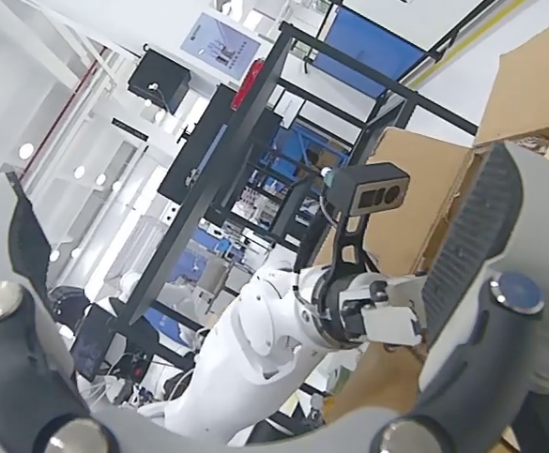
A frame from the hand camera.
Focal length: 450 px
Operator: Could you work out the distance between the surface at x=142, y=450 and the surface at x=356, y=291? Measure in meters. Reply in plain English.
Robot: In the real scene, the surface at x=142, y=450 and the surface at x=356, y=291 are separated by 0.323 m, point to point.
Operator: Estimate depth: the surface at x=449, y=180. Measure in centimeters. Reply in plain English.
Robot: The surface at x=449, y=180 sits 53.7 cm from the camera.
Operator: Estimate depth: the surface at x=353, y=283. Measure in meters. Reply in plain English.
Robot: The surface at x=353, y=283 has a depth from the camera of 0.390 m.
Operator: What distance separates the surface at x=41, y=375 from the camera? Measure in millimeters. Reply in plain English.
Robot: The camera is separated from the surface at x=41, y=375 by 75 mm.
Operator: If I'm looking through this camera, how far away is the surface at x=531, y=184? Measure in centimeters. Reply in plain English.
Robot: Seen from the camera, the surface at x=531, y=184 lies at a depth of 8.4 cm.
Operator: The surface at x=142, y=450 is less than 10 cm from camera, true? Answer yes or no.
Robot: yes
